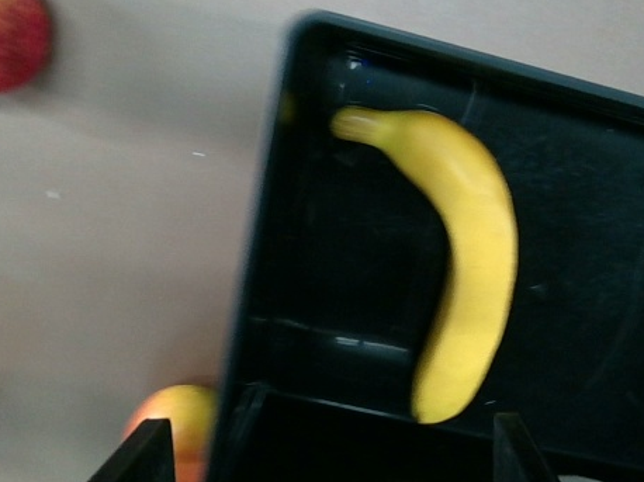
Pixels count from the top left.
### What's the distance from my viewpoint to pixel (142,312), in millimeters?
It's roughly 346 millimeters from the lens.

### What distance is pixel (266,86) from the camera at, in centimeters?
About 29.2 centimeters from the camera.

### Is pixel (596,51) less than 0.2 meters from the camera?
No.

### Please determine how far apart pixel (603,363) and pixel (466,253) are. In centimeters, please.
Close to 13.9 centimeters.

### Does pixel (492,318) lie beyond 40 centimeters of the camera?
No.

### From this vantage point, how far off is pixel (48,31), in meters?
Close to 0.285 meters.

